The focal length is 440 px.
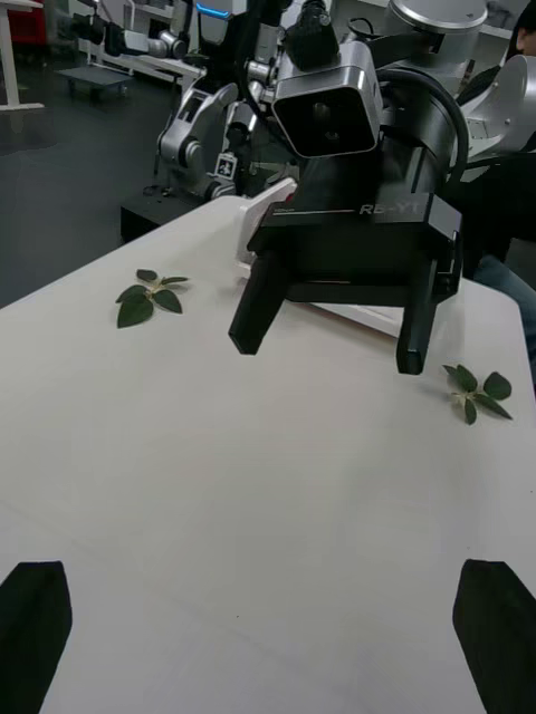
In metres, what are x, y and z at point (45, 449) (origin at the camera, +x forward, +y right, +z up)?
(0.430, -0.217, -0.091)

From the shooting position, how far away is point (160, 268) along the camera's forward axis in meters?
0.75

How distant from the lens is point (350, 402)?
579mm

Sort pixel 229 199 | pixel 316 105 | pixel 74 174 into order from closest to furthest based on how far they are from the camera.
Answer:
pixel 316 105 < pixel 229 199 < pixel 74 174

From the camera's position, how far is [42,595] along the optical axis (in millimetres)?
93

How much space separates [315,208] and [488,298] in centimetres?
82.4

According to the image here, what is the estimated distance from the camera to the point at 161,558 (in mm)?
371

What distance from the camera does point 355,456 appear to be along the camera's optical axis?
50.5 centimetres

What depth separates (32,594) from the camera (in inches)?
3.56

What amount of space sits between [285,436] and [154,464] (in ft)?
0.49

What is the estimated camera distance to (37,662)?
0.09m

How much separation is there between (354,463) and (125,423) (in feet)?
0.85

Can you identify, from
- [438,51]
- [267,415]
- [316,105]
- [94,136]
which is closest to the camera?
[316,105]

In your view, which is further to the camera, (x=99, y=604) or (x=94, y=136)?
(x=94, y=136)

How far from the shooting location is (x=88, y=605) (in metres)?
0.33

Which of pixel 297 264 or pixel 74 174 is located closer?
pixel 297 264

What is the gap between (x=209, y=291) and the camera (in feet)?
2.35

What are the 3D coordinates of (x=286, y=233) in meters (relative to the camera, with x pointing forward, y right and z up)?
(0.246, 0.012, 0.070)

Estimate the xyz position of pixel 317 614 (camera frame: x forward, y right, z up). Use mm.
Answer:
(362, 43, -215)

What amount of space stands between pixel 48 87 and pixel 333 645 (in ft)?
19.63

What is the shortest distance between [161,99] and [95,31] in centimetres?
422.9

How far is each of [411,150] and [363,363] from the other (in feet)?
1.42

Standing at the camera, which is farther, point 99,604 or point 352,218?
point 99,604
